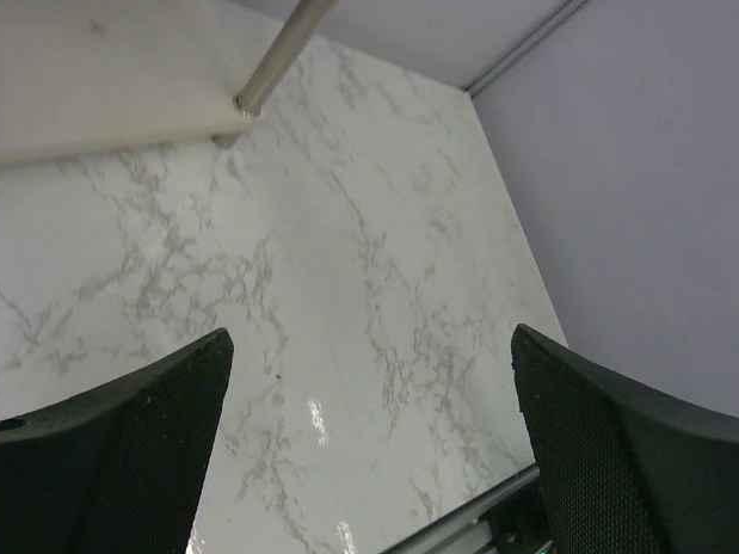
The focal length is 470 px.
Operator: Need depth of the point at (168,125) from the camera.
Options: 23.1 centimetres | 42.1 centimetres | 7.0 centimetres | 12.7 centimetres
Robot: 42.1 centimetres
Operator: Work out how far the point at (439,381) is from the camera's viewpoint.
Options: 350.8 centimetres | 195.0 centimetres | 60.3 centimetres | 108.5 centimetres
Robot: 60.3 centimetres
Operator: How far does the point at (699,285) lie from the point of view of this shot?
Options: 21.2 centimetres | 39.4 centimetres | 73.2 centimetres
Robot: 73.2 centimetres
Operator: Quick one: depth of the point at (315,272)?
Options: 38.4 centimetres | 27.0 centimetres | 54.5 centimetres
Robot: 54.5 centimetres
Operator: Is the point at (147,522) more distant from the camera than 19 centimetres?
Options: No | Yes
Robot: No
Operator: Depth comparison between the point at (42,77) and the point at (608,223): which is farther?
Options: the point at (42,77) | the point at (608,223)
Robot: the point at (608,223)
